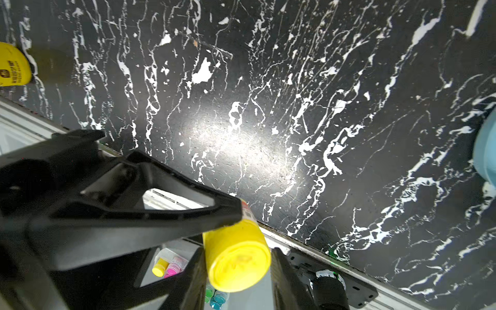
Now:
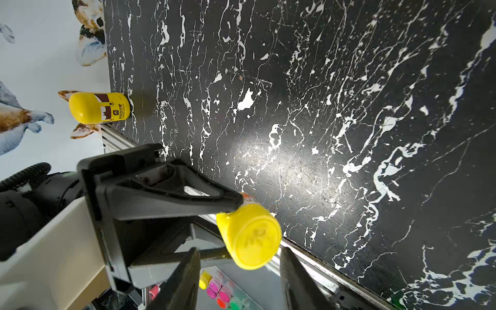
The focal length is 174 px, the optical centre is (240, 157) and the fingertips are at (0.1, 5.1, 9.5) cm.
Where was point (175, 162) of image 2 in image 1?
[134, 159]
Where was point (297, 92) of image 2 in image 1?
[259, 68]
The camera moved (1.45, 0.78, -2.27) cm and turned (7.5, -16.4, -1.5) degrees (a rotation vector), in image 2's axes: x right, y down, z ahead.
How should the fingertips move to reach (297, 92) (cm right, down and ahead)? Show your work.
In image 1: (259, 68)
Lens distortion: small
Without the rotation = (259, 68) rotated by (-7.5, 16.4, 1.5) degrees = (312, 91)
Parallax in x = 312 - 297 = 15 px
Pixels from centre = 312 - 240 = 72 px
Depth = (focal length * move right - pixels from centre * move ahead) / parallax = (174 * 1.45 - 72 * (-2.27)) / 15 = (252.3 - (-163.44)) / 15 = 415.74 / 15 = 27.7 cm
Right of the camera ~ 9.1 cm
Down from the camera ~ -9.7 cm
From the fingertips = (right, down, depth) - fingertips = (9.1, -9.7, 27.7) - (0.1, 5.1, 9.5) = (9.0, -14.8, 18.2) cm
Would closing now pinch that exact spot? no
